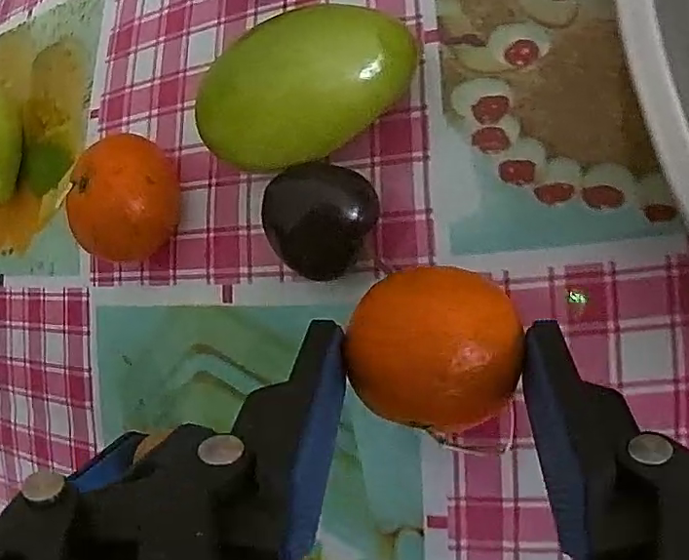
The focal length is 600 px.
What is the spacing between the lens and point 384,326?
4.37 inches

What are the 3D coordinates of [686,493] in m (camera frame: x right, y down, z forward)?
(0.043, 0.030, 0.066)

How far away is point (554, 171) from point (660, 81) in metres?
0.04

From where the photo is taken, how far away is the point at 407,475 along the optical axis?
145mm

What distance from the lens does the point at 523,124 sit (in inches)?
5.33

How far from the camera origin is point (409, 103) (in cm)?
14.9

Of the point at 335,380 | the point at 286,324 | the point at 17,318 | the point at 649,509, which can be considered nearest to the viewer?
the point at 649,509

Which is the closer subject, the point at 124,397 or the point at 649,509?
the point at 649,509

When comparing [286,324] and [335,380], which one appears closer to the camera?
[335,380]

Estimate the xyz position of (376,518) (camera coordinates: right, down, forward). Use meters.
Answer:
(0.007, 0.063, 0.148)

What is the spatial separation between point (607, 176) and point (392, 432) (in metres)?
0.08

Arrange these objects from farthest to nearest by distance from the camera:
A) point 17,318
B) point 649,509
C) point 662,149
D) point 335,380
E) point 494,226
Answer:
point 17,318 > point 494,226 > point 335,380 > point 662,149 > point 649,509

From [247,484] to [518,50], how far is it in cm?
11.7

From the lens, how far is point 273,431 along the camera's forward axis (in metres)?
0.09

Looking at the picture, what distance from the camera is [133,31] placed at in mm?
197

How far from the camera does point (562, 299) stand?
0.13m

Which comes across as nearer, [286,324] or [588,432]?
[588,432]

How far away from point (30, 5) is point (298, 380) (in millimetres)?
237

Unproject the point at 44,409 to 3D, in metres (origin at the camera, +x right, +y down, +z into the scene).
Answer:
(-0.117, 0.053, 0.208)

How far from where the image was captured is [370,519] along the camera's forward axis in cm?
14.8

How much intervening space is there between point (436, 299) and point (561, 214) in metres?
0.04

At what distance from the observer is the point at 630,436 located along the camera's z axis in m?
0.08

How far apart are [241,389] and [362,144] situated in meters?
0.08
